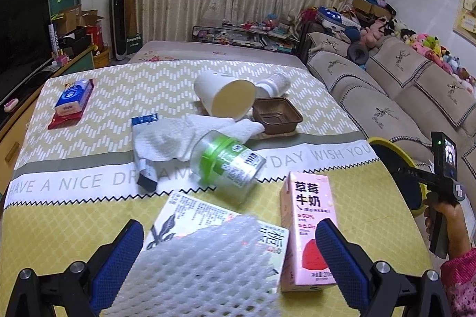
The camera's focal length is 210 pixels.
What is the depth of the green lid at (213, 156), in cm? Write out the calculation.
Physical size ≈ 5.2 cm
Opposite edges: (201, 177), (227, 136)
Size in pixels = √((227 − 201)² + (177 − 136)²) = 49 px
Depth = focal length × physical size ÷ size in pixels = 210 × 5.2 ÷ 49 = 22.3 cm
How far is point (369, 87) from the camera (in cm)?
126.0
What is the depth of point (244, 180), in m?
0.200
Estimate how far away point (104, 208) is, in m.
0.199
